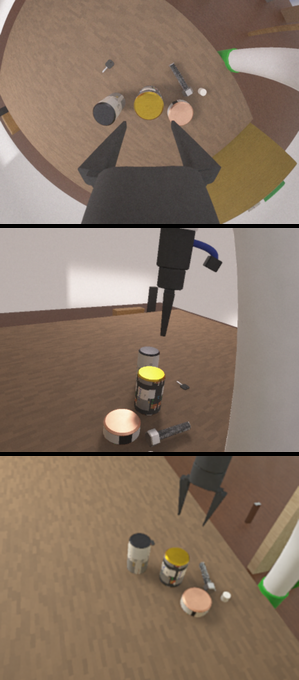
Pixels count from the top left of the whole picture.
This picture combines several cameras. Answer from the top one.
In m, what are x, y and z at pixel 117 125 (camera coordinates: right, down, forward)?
(-0.121, 0.052, 0.428)

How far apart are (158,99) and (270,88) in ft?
7.54

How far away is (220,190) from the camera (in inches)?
15.29

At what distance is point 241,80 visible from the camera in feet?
3.97

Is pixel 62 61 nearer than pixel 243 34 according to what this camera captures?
Yes

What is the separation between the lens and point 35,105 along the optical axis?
0.41m

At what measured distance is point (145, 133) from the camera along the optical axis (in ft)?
1.43

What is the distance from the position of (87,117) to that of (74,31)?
1.123 ft

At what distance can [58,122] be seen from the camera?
43.5cm

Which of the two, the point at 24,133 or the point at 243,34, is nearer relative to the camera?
the point at 24,133

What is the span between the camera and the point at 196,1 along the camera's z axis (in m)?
0.88

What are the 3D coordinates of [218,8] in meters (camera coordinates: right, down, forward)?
(0.877, -1.317, 0.880)

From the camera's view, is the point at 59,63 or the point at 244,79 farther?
the point at 244,79

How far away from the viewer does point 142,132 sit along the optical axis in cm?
43.6

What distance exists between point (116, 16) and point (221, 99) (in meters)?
0.48

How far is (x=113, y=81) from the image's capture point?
369 millimetres

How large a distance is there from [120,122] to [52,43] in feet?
1.49

